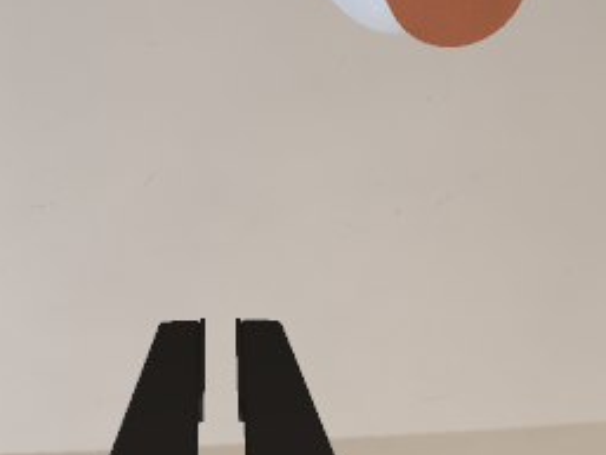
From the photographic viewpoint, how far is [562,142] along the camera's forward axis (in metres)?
0.37

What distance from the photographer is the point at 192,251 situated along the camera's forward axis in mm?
382

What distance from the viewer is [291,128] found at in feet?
1.16

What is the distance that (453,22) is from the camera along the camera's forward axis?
19.2cm

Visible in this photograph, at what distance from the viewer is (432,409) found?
1.444 feet

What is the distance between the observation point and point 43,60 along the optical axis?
1.082 ft

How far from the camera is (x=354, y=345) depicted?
1.365 feet
